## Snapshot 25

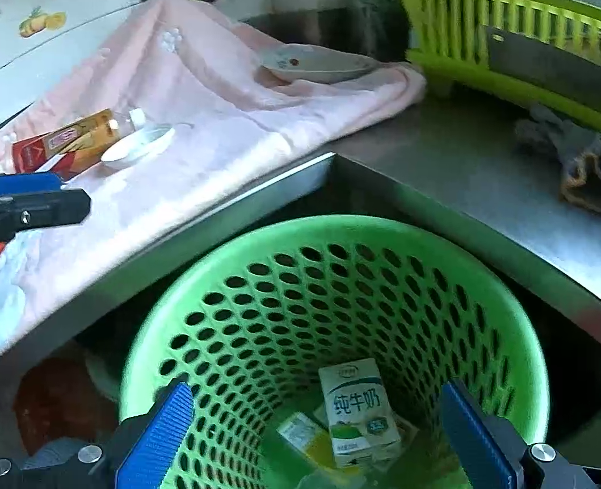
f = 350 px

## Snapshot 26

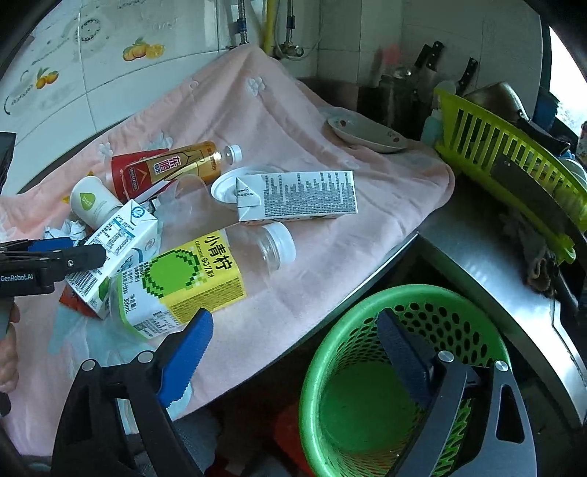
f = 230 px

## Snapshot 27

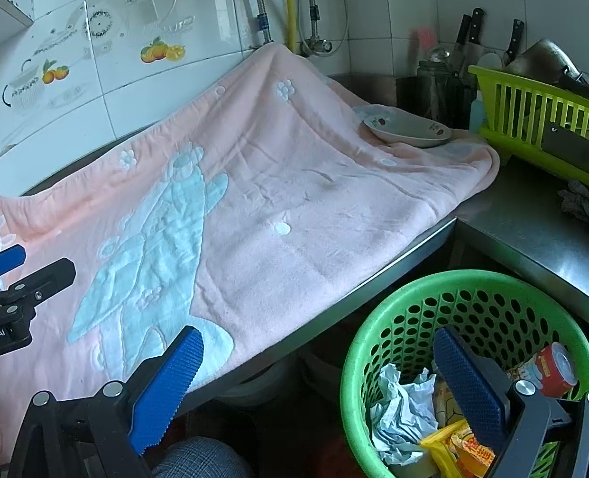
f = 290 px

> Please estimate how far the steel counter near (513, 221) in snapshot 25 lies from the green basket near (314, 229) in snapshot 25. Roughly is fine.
~0.16 meters
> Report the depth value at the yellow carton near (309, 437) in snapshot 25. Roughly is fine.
~0.33 meters
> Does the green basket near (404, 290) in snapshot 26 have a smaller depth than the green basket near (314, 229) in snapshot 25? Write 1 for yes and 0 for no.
1
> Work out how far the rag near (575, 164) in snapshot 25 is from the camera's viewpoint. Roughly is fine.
~0.23 meters
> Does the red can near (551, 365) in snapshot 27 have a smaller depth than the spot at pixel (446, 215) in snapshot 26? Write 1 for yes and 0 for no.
1
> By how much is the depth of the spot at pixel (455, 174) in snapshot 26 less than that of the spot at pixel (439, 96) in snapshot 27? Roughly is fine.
0.24 meters
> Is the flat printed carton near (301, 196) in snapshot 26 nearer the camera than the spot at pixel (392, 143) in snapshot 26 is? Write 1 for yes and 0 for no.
1
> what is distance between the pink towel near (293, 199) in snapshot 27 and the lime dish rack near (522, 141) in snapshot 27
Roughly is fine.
~0.40 meters
